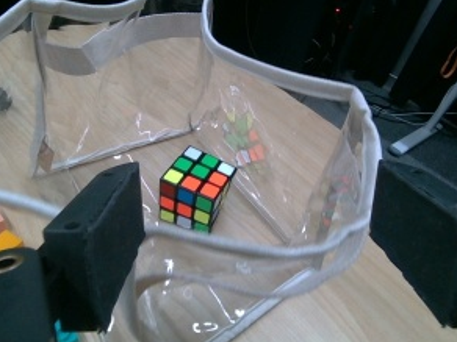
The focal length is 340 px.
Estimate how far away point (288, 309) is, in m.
0.303
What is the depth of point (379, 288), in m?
0.338
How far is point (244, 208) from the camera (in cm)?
38.1
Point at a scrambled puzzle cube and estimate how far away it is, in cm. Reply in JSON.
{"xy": [194, 181], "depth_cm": 31.5}
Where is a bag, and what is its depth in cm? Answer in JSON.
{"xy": [63, 53], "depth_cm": 23.5}
